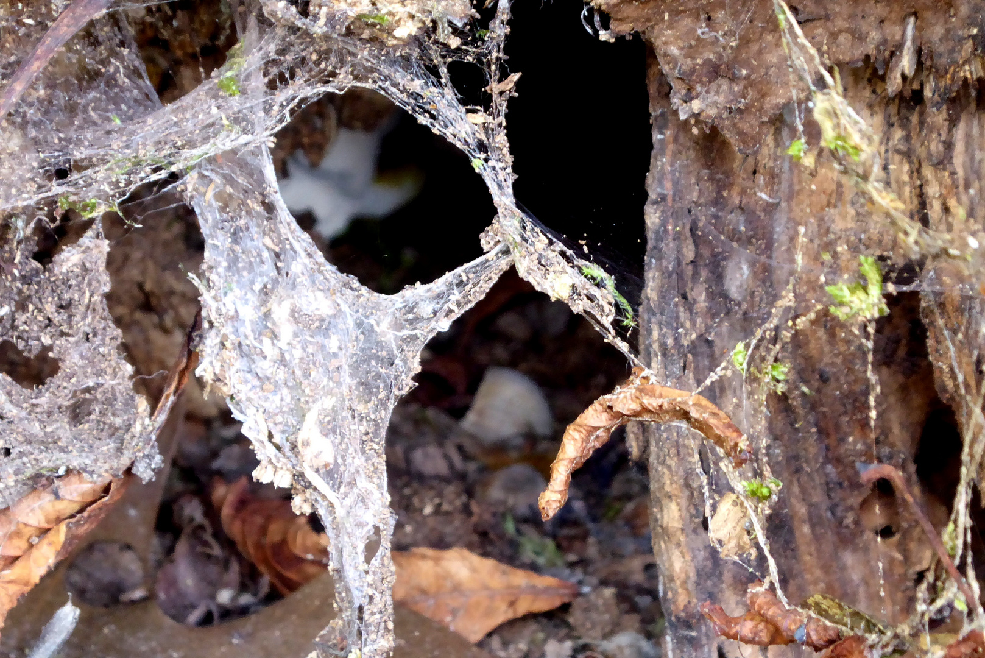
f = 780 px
the light green sprout at column 861, row 293 grip opening:
0.013 m.
the light green sprout at column 861, row 293 observed depth:
0.177 m.
spatial distance the light green sprout at column 861, row 293 to the thin stick at column 923, row 521:
0.051 m.
sensor-to-thin stick at column 923, row 521 distance:
0.166 m.
